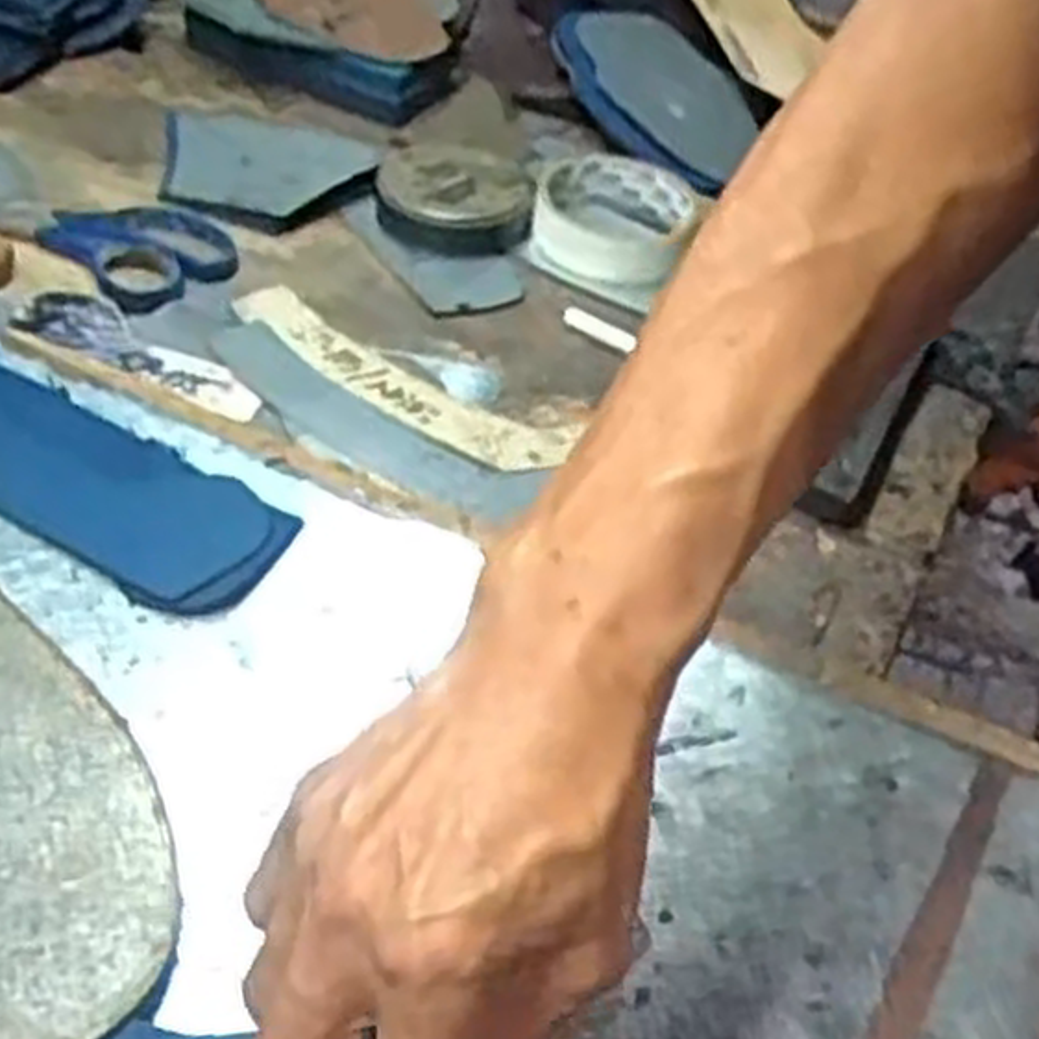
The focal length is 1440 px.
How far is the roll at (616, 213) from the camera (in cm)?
74.3
